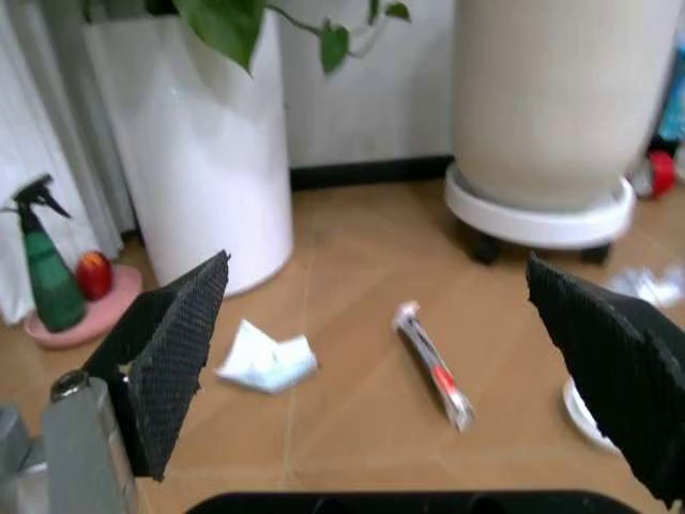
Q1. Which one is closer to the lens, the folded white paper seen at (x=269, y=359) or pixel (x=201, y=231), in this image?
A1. folded white paper seen at (x=269, y=359)

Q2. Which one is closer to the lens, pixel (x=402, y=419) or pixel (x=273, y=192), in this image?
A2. pixel (x=402, y=419)

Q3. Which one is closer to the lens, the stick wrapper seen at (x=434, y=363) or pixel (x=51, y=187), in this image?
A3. stick wrapper seen at (x=434, y=363)

